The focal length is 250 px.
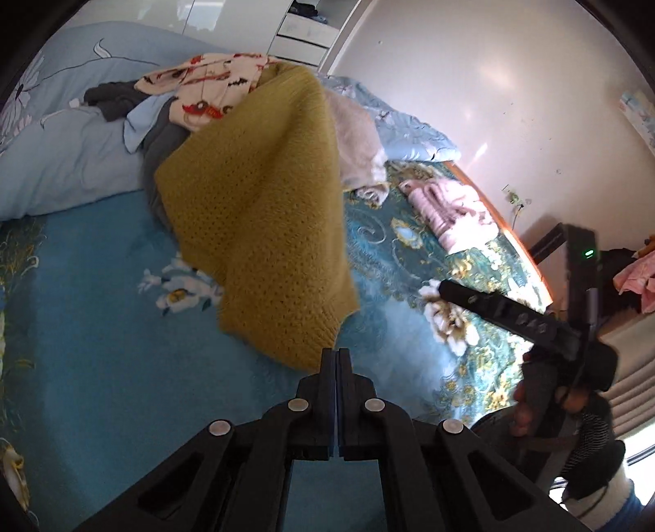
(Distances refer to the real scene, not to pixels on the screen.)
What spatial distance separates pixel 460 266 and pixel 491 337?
0.623ft

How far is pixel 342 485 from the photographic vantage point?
227 mm

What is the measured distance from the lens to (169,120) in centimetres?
26.0

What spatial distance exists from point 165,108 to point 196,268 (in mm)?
285

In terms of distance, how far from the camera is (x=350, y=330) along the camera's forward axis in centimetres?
34.6

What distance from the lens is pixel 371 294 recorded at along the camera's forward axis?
0.397 meters

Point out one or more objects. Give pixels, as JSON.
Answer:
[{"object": "green sweater", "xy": [262, 213]}, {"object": "bed", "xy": [102, 368]}]

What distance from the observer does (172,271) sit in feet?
0.930

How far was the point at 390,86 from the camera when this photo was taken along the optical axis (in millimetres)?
2059

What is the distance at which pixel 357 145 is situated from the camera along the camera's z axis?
49.3 centimetres

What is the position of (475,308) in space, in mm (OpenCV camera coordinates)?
(101, 15, 156)

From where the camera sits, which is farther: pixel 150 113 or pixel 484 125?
pixel 484 125

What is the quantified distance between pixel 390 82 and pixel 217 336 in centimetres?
302.7

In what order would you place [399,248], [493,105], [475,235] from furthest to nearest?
1. [493,105]
2. [475,235]
3. [399,248]

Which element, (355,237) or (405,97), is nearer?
(355,237)

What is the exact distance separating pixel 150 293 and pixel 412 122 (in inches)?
50.48

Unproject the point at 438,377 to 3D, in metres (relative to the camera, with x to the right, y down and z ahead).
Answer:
(0.173, 0.147, 0.363)

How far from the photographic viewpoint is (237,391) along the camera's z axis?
0.814 feet
